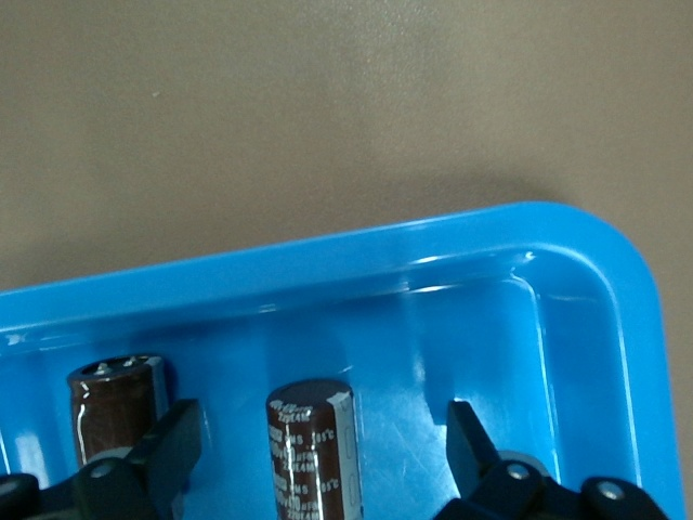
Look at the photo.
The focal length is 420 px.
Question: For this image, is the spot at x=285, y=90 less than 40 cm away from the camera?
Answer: Yes

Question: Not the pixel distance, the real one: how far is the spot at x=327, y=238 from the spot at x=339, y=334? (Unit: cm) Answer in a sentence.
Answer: distance from the spot at x=327, y=238 to the spot at x=339, y=334 is roughly 4.7 cm

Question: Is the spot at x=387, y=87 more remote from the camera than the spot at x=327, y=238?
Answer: Yes

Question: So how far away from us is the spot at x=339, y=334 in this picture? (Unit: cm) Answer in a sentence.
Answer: Measured from the camera, the spot at x=339, y=334 is 15.6 cm away.

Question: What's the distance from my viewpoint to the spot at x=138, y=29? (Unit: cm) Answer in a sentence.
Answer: The distance from the camera to the spot at x=138, y=29 comes out to 15.3 cm.

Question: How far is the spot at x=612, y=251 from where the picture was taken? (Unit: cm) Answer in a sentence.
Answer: The spot at x=612, y=251 is at a depth of 11.9 cm.

